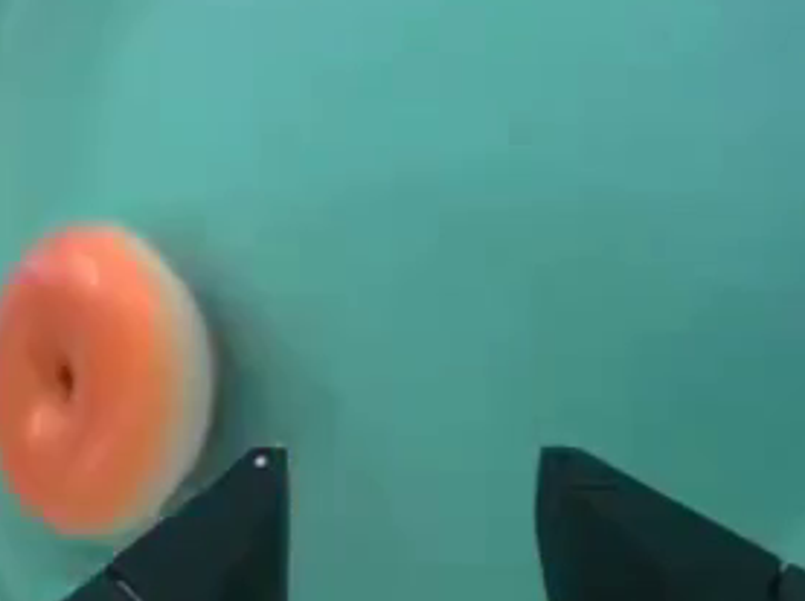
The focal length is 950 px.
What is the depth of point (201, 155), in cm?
16.1
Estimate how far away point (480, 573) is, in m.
0.139
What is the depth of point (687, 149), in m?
0.121
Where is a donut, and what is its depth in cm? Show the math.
Pixel: (97, 344)
Endpoints: (100, 225), (100, 535)
Apparent span = 535 - 225 = 310 px
True span ≈ 4.9 cm
Depth = focal length · true span / apparent span = 950 · 4.9 / 310 = 15.0 cm
